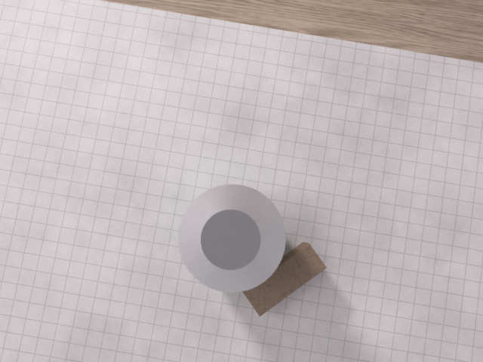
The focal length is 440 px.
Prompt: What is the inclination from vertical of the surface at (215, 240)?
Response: 90 degrees

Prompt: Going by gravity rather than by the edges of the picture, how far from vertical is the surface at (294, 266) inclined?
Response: 90 degrees

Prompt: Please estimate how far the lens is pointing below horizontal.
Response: 84 degrees

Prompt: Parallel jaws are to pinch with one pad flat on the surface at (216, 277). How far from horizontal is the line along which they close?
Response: 35 degrees

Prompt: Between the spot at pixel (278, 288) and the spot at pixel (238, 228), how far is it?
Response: 113 mm

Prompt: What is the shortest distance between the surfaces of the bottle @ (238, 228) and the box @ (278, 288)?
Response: 4 mm

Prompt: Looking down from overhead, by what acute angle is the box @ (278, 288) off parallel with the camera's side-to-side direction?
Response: 35 degrees

